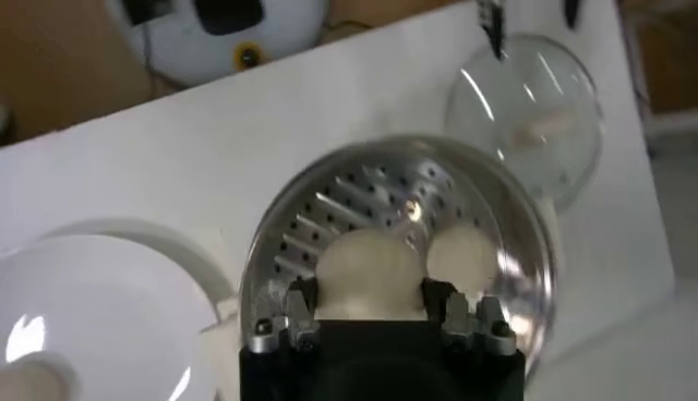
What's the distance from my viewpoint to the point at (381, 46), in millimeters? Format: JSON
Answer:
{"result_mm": 509}
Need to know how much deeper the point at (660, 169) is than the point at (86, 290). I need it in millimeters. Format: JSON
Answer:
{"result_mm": 764}
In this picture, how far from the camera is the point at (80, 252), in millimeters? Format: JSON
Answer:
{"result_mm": 424}
